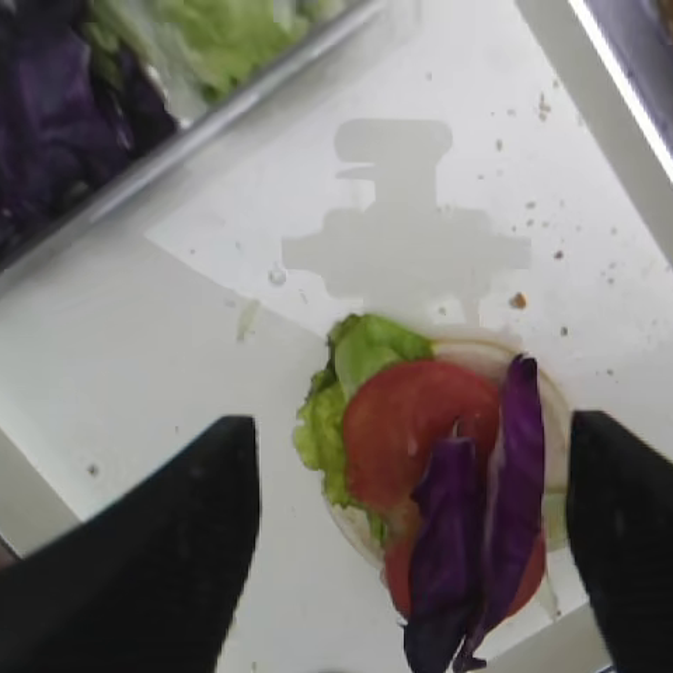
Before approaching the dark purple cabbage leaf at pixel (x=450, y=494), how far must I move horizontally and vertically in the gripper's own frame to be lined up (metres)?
right: 0.012 m; down: 0.061 m
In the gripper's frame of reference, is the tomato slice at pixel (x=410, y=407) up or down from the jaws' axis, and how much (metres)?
down: 0.040 m
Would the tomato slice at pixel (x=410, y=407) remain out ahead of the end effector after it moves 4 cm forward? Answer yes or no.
yes
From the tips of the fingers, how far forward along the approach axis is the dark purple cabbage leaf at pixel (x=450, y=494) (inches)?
2.8 in
